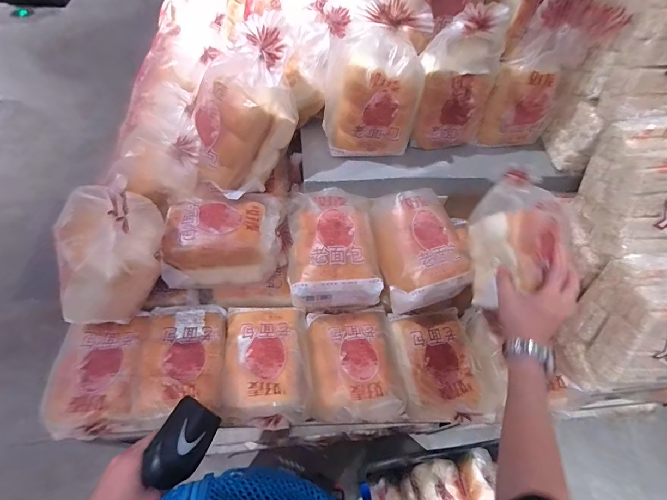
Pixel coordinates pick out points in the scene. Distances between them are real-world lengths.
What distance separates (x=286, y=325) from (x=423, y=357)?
9.85 inches

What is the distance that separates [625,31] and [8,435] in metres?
2.043

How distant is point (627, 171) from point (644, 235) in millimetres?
108

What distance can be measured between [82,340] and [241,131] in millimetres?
434

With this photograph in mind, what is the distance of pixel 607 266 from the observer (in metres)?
0.570

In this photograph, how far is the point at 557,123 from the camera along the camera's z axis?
0.684m

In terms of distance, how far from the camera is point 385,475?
1072 millimetres

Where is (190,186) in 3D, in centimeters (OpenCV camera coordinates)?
(-26.2, -11.8, 63.1)

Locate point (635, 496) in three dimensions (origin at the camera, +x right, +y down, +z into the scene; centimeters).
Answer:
(113.2, 92.3, 128.6)

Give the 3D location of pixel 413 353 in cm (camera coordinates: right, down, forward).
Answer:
(14.4, 18.7, 61.7)

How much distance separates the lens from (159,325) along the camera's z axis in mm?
601

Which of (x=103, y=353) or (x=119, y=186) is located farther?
(x=103, y=353)

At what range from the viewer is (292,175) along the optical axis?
0.665 metres

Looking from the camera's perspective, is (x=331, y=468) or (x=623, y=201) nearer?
(x=623, y=201)

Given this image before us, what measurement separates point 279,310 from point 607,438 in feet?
4.966

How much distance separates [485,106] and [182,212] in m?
0.579

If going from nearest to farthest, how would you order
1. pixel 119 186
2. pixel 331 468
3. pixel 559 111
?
1. pixel 119 186
2. pixel 559 111
3. pixel 331 468

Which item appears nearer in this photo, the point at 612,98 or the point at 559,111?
the point at 612,98

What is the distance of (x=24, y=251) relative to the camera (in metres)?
1.576

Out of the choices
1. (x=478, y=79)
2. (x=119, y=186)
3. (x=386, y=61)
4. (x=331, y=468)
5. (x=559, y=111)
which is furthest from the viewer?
(x=331, y=468)

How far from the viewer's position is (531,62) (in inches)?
22.98

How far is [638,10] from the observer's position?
0.512 meters

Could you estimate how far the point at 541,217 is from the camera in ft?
1.721
